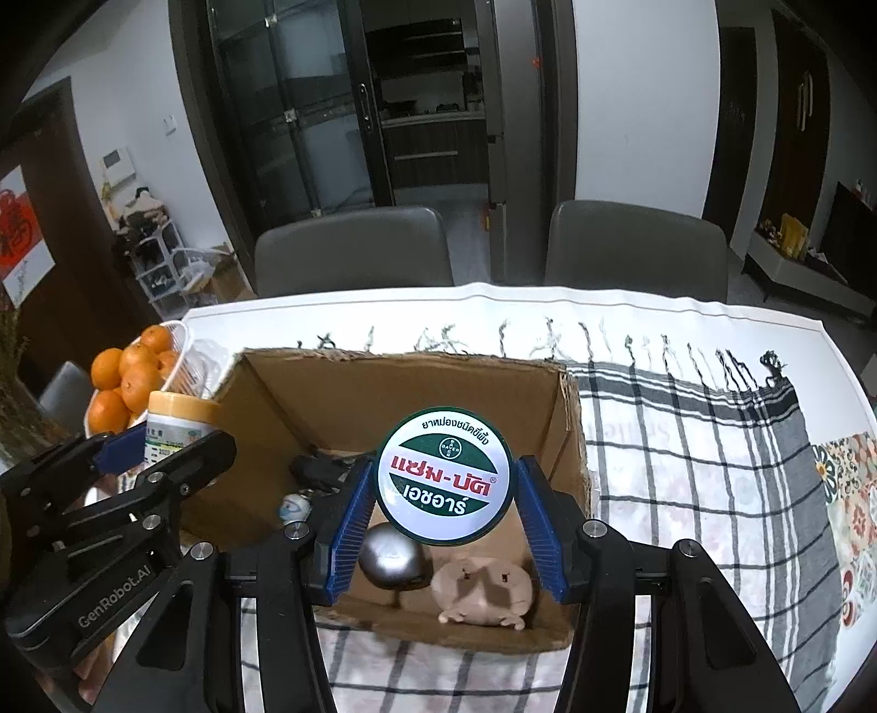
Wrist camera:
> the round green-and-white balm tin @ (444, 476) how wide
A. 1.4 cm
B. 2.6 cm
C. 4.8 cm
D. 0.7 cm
C
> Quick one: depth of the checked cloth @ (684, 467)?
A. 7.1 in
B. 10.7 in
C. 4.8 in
B
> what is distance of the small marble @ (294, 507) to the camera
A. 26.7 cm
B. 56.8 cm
A
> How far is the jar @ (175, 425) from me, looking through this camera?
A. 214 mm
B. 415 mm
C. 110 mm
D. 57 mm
C
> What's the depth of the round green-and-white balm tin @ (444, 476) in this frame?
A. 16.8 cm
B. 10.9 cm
B
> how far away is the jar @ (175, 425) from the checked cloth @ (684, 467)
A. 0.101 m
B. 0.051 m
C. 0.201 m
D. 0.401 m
D
